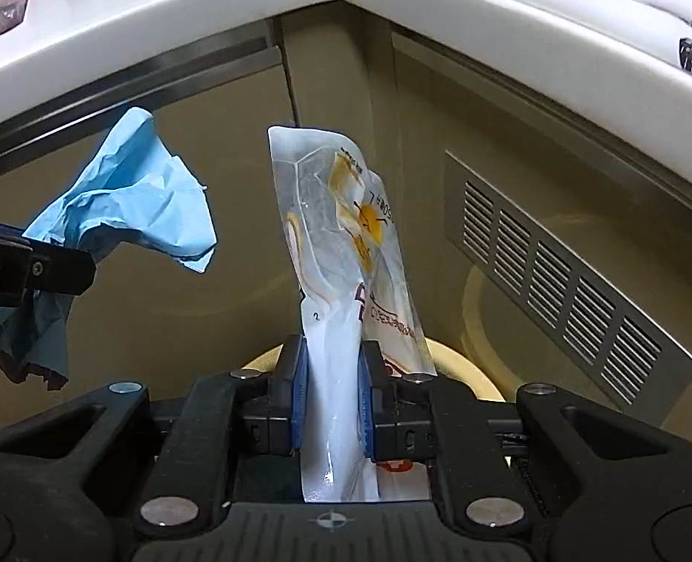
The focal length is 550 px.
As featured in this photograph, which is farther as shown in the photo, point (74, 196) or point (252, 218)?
point (252, 218)

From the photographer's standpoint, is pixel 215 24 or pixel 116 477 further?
pixel 215 24

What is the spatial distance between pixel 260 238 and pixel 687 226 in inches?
14.42

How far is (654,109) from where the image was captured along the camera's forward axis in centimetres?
18.3

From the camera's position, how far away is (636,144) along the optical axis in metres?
0.20

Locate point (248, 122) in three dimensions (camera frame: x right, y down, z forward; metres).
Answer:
(-0.077, -0.124, 0.419)

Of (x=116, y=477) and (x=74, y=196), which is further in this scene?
(x=74, y=196)

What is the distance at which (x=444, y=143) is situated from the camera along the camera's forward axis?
38.3 centimetres

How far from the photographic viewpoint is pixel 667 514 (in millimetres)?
54

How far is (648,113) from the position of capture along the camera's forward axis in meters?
0.19

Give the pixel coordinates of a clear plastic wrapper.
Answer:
(347, 244)

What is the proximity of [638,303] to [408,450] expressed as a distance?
227 millimetres

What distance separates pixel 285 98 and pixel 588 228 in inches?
10.10

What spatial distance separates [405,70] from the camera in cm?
38.5

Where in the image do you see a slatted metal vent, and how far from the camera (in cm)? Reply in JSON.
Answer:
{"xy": [569, 289], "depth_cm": 32.2}

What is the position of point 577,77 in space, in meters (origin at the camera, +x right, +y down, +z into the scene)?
(0.100, -0.085, 0.212)

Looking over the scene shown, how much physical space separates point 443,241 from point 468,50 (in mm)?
205

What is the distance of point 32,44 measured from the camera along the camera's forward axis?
30.9 centimetres

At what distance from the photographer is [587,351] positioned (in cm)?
32.8
